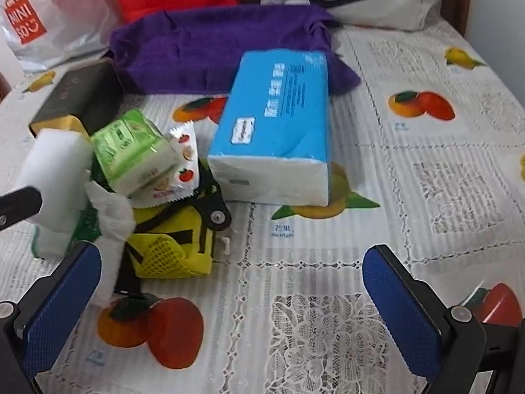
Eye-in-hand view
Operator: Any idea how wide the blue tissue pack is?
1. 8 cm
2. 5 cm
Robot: 1.
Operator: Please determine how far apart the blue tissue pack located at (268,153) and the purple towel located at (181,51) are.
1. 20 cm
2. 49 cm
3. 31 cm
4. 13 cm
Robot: 3.
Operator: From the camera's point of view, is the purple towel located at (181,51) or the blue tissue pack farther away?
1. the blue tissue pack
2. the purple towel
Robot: 2.
